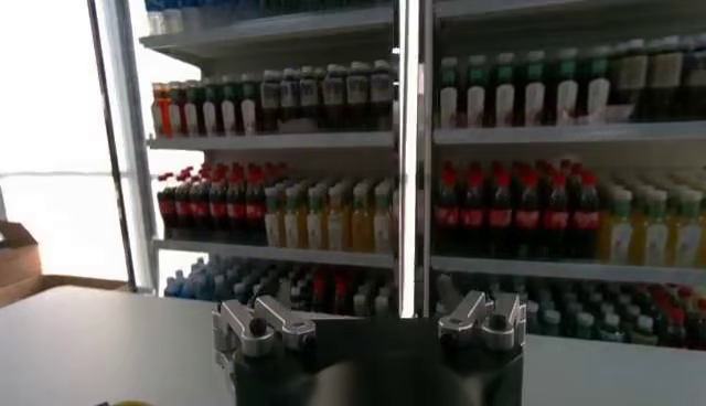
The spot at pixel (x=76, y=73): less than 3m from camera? yes
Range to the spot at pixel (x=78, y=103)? 1.86m
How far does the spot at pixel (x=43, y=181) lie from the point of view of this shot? 2.01m
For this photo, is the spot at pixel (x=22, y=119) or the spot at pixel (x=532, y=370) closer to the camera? the spot at pixel (x=532, y=370)
